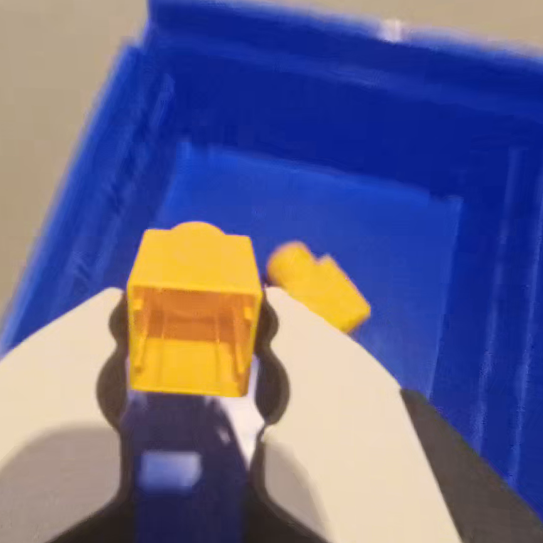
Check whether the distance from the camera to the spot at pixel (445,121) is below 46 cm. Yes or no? yes
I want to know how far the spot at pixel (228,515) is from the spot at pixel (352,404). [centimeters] Best guess: 20 cm.
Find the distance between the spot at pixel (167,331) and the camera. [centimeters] Approximately 12 cm.
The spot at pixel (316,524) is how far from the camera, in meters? The depth is 0.07 m.
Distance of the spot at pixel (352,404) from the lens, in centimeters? It's about 9 cm away.
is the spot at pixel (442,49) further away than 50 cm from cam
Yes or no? no
